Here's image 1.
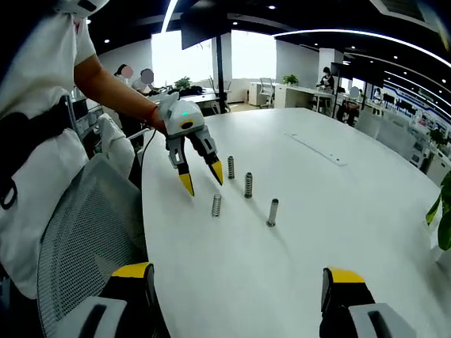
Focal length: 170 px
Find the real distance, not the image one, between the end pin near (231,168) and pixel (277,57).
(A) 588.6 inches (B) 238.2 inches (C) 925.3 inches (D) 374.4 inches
B
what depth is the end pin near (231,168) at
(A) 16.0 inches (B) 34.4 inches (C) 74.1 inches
A
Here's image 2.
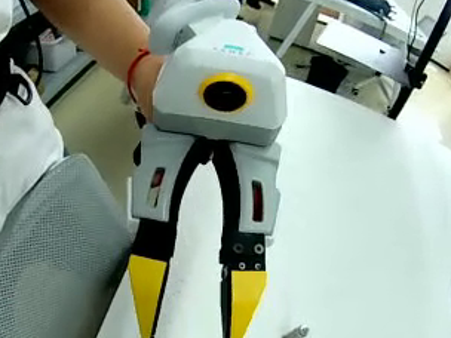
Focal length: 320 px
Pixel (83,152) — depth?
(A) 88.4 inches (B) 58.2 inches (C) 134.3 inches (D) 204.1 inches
B
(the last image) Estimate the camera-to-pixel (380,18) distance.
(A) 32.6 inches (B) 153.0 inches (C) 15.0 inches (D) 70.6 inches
D
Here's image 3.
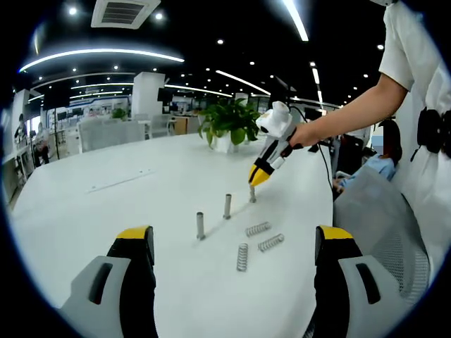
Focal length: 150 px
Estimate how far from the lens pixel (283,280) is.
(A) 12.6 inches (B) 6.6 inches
B
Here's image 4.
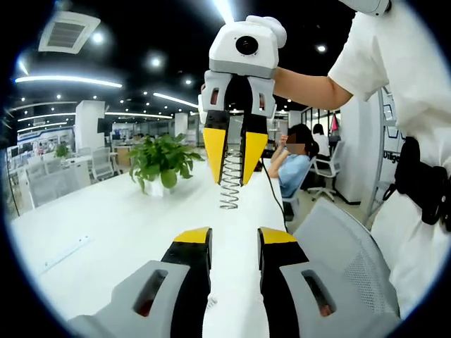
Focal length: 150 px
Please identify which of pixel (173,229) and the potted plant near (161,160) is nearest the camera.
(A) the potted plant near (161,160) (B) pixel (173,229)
B
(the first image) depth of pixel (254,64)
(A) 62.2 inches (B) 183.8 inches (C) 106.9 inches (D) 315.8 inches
B
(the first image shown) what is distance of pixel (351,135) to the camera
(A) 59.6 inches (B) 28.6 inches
B
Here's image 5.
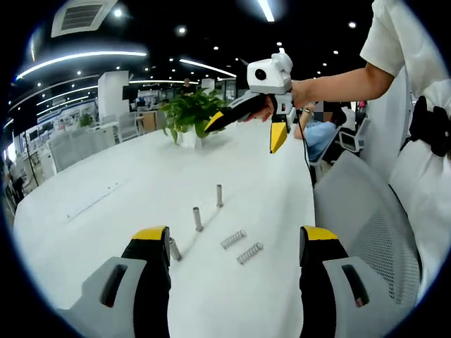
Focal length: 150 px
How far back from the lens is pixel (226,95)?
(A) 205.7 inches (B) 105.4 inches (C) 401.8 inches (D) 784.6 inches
A
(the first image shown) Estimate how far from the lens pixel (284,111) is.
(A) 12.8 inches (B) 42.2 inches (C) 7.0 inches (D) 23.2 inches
B
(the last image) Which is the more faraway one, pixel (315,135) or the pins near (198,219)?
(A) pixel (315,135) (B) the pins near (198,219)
A
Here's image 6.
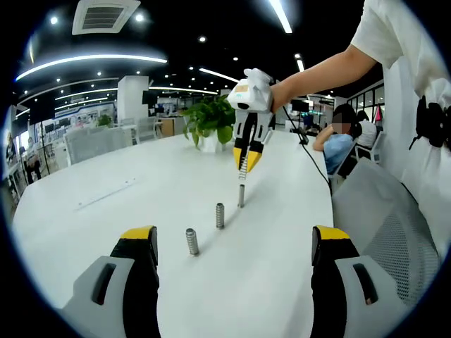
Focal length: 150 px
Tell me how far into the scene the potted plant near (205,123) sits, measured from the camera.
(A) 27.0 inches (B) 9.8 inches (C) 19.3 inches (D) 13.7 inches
A
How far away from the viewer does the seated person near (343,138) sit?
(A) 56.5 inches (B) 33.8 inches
B
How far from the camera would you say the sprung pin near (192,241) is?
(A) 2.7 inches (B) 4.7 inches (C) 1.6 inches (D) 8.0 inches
D
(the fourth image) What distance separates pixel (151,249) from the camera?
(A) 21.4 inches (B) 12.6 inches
B
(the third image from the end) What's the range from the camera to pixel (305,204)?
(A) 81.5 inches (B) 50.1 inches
A
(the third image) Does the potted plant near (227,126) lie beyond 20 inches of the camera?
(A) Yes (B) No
A
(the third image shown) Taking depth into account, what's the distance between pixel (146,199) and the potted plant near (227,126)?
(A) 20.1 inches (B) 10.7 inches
A
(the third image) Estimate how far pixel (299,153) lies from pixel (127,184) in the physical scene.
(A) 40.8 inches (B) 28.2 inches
A
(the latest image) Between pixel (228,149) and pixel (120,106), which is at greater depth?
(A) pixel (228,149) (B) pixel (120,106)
B
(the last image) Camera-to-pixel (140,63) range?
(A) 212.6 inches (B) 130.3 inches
B
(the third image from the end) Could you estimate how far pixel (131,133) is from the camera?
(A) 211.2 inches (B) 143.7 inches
A
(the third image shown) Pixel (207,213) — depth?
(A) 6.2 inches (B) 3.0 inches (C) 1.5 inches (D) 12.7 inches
D
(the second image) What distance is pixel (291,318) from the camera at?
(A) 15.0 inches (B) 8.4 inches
A
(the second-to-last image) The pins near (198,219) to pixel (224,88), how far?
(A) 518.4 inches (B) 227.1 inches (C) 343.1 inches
B
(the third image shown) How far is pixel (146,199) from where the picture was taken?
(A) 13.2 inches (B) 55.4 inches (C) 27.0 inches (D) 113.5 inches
A
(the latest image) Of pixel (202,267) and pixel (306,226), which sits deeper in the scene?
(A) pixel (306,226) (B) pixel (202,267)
A
